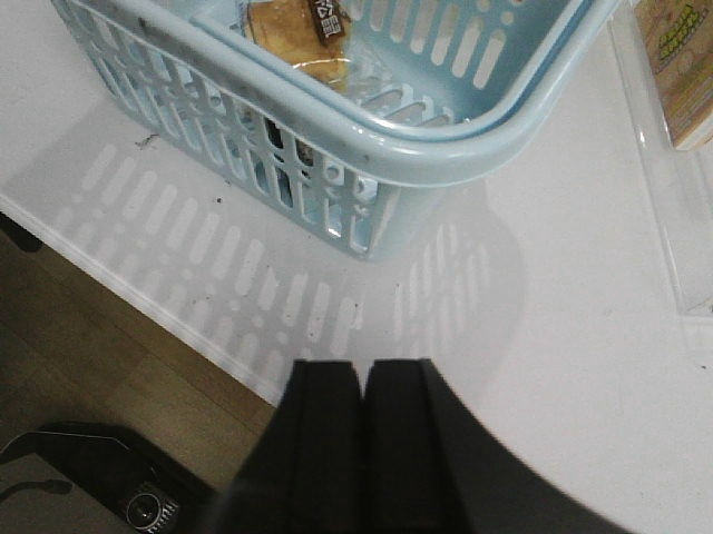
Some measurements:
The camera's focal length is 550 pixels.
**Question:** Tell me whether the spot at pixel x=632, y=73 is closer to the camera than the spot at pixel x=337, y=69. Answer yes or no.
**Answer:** No

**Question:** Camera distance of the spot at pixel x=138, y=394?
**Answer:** The spot at pixel x=138, y=394 sits about 45.9 inches away.

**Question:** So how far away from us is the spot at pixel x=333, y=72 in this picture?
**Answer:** I'd estimate 15.7 inches.

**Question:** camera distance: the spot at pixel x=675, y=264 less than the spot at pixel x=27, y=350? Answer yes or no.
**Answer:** Yes

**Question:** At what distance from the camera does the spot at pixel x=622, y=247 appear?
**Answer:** The camera is 16.4 inches from the spot at pixel x=622, y=247.

